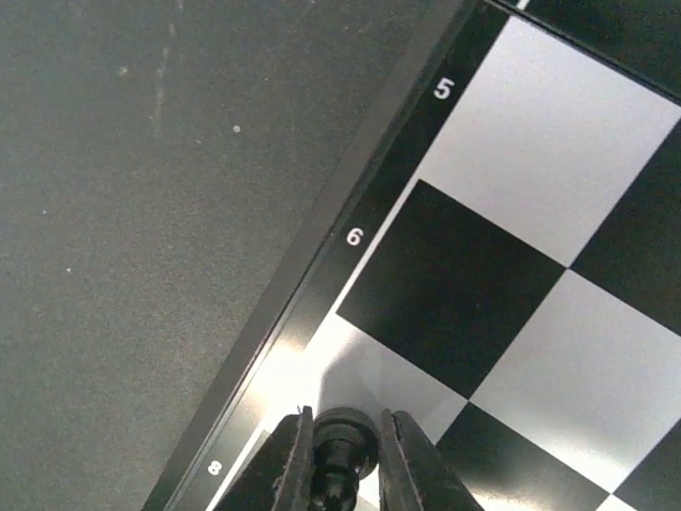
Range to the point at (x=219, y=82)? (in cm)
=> 11.4 cm.
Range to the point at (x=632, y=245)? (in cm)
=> 8.5 cm.
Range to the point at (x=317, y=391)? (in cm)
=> 10.2 cm.
